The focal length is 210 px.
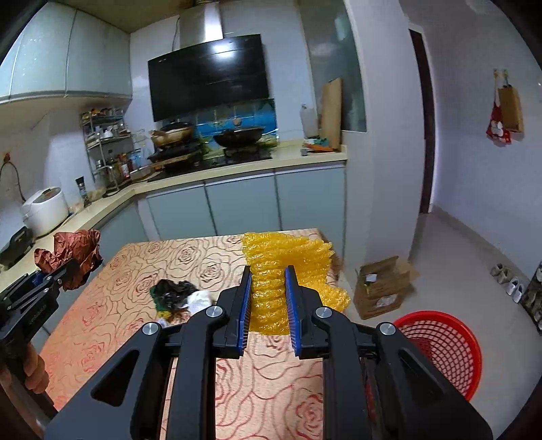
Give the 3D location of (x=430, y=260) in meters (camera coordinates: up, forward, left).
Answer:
(-0.286, 1.214, -1.217)

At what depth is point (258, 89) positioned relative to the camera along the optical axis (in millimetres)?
1202

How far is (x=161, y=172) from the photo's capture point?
1251 millimetres

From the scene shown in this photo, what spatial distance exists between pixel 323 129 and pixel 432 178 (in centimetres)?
153.9

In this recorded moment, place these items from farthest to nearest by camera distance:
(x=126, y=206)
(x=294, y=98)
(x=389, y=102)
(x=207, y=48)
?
(x=294, y=98) > (x=207, y=48) > (x=126, y=206) > (x=389, y=102)

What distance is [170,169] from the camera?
1228 mm

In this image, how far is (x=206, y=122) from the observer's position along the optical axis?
1.366 metres

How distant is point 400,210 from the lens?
0.857 meters

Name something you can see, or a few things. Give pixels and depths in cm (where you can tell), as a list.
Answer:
- red mesh basket (437, 352)
- yellow bubble-wrap sheet (288, 254): 12.1 cm
- cardboard box (383, 288): 87.0 cm

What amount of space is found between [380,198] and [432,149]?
4.997 ft

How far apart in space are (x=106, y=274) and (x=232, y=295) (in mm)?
602

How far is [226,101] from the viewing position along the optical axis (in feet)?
4.023

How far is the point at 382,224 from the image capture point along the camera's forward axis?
34.92 inches

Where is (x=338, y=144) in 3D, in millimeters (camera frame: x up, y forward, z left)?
(408, 1003, -361)

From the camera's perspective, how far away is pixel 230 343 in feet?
0.206

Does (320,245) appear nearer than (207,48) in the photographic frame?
Yes

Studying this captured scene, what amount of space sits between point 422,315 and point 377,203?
667 millimetres

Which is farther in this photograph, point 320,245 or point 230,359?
point 230,359
